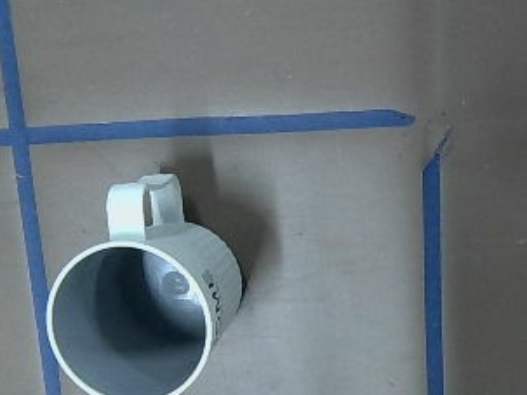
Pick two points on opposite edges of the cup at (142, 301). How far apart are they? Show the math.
Actual span ≈ 10.9 cm
Endpoints: (87, 393), (190, 223)
Span in the image = √((190 − 87)² + (393 − 223)²) = 199 px
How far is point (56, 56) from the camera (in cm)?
46.2
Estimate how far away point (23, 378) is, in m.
0.508
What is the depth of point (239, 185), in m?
0.474
